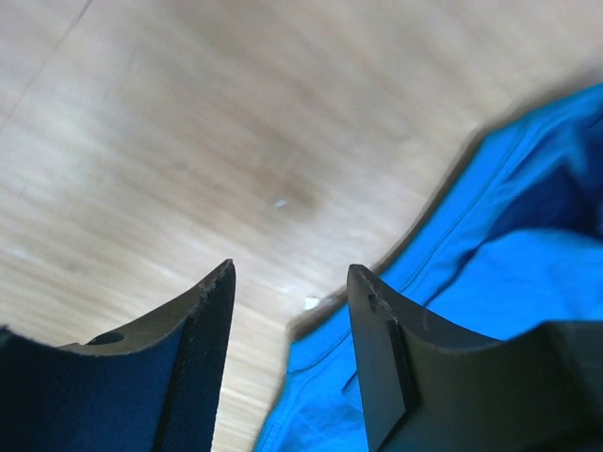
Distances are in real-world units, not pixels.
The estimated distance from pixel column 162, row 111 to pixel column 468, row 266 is 167 millimetres.
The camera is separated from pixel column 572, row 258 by 198 millimetres.
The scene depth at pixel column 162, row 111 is 149 millimetres.
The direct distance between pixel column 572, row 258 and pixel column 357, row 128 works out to 140 millimetres.
